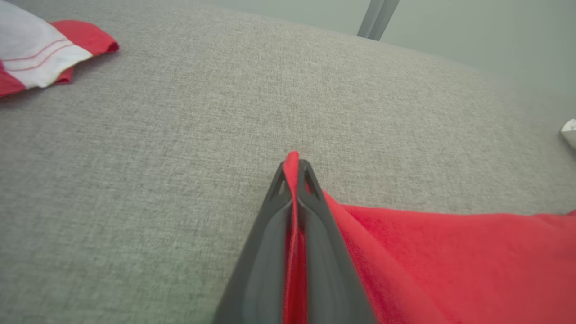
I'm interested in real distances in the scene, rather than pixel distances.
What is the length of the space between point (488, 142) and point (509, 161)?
0.060ft

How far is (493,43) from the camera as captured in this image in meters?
0.570

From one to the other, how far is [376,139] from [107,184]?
14.0cm

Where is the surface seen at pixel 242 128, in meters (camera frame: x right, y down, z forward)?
(-0.025, -0.015, 0.121)

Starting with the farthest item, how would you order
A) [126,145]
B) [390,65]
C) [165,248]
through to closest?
1. [390,65]
2. [126,145]
3. [165,248]

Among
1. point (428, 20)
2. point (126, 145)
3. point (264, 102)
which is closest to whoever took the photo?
point (126, 145)

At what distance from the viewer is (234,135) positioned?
11.7 centimetres

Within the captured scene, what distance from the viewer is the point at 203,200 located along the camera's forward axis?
94 mm

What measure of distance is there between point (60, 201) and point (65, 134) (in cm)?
3.6

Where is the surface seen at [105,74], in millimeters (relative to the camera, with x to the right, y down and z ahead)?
(-108, -48, 127)

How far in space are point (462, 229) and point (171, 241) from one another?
0.444 ft

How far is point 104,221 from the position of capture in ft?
0.269

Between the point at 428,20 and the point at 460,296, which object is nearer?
the point at 460,296

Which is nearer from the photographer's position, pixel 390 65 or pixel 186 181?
pixel 186 181

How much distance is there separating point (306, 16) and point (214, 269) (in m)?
0.586

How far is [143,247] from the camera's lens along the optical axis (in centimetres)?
8.0

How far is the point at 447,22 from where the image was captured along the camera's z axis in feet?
1.766

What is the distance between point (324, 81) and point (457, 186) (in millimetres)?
109

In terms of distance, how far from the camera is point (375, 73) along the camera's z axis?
18.6 centimetres

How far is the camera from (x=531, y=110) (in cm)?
21.5

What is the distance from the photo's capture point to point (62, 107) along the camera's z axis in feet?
0.352

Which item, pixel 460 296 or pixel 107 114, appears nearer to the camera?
pixel 460 296

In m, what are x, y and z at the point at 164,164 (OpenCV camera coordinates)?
(-0.057, 0.004, 0.100)
